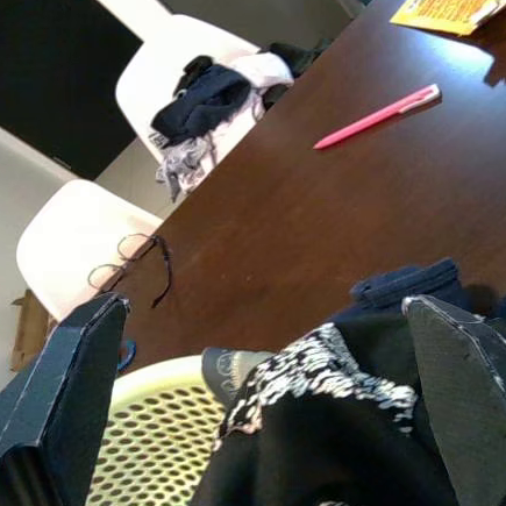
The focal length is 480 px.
So how long's the black cloth at (207, 104), in mm?
I'd guess 190 mm.

What's the distance between the pale laundry basket at (165, 414) and the black cloth at (207, 104), in mm?
Estimated: 659 mm.

At what distance from the camera does the black cloth at (207, 104) appear, in mm?
Estimated at 869 mm.

